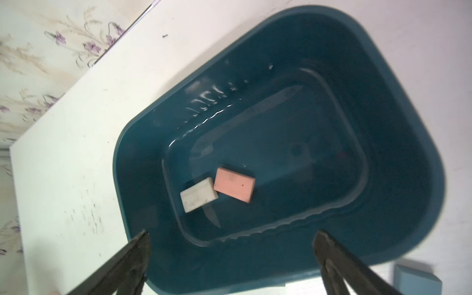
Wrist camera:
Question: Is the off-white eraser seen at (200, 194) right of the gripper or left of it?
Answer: left

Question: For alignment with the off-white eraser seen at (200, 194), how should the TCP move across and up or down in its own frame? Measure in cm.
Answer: left by 3.9, down by 5.0

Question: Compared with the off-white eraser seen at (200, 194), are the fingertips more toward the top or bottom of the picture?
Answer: bottom

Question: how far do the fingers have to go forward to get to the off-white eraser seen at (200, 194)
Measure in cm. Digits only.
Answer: 9.1

